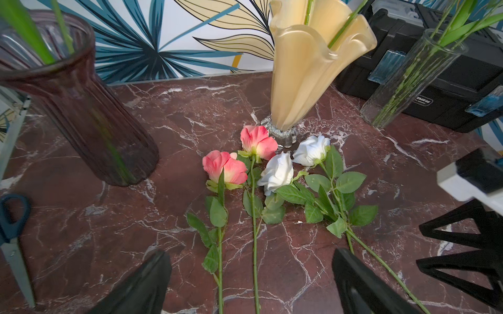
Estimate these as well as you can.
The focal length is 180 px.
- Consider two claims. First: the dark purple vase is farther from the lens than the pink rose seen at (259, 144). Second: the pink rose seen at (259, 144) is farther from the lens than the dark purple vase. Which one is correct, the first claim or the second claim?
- The second claim
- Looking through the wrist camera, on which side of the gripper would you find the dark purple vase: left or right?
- Left
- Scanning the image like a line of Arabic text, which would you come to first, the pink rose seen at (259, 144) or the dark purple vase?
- The pink rose
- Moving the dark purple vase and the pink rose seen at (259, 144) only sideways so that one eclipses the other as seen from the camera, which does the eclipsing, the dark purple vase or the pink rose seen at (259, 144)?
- The dark purple vase
